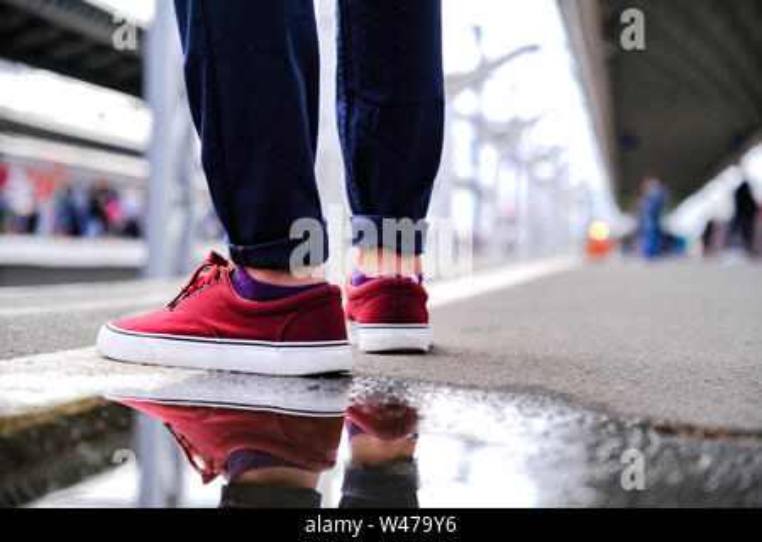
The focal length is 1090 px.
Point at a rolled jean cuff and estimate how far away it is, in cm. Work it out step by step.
Position in the image: (283, 251)
Edge pixels: (231, 258), (327, 246)
Span in the image = √((327 - 231)² + (258 - 246)²) = 97 px
Real span ≈ 10.3 cm
Distance from the camera = focal length · real span / span in the image = 1090 · 10.3 / 97 = 115.7 cm
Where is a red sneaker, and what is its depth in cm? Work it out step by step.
Position in the image: (236, 331)
Edge pixels: (100, 331), (344, 331)
Span in the image = 344 - 100 = 244 px
Real span ≈ 26.1 cm
Distance from the camera = focal length · real span / span in the image = 1090 · 26.1 / 244 = 116.6 cm
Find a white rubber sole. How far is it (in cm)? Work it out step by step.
Position in the image: (224, 354)
Edge pixels: (95, 344), (349, 361)
Span in the image = √((349 - 95)² + (361 - 344)²) = 255 px
Real span ≈ 27.2 cm
Distance from the camera = focal length · real span / span in the image = 1090 · 27.2 / 255 = 116.3 cm
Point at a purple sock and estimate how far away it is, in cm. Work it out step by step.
Position in the image: (263, 288)
Edge pixels: (231, 282), (324, 285)
Span in the image = √((324 - 231)² + (285 - 282)²) = 93 px
Real span ≈ 10.0 cm
Distance from the camera = focal length · real span / span in the image = 1090 · 10.0 / 93 = 117.2 cm
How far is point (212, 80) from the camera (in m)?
1.136
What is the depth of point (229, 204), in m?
1.157
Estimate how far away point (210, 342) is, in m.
1.171
